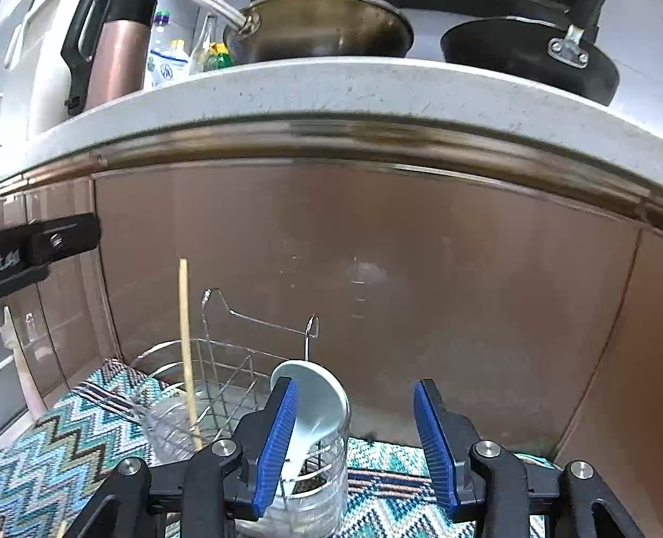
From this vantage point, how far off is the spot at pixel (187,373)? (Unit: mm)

202 mm.

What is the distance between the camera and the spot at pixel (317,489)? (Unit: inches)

Estimated at 6.3 in.

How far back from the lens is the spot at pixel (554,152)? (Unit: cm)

That's 18.5 cm.

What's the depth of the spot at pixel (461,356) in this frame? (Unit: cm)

It's roughly 25.5 cm from the lens.

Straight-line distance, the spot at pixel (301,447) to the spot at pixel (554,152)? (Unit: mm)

Best guess: 264 mm.

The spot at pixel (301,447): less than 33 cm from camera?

Yes.

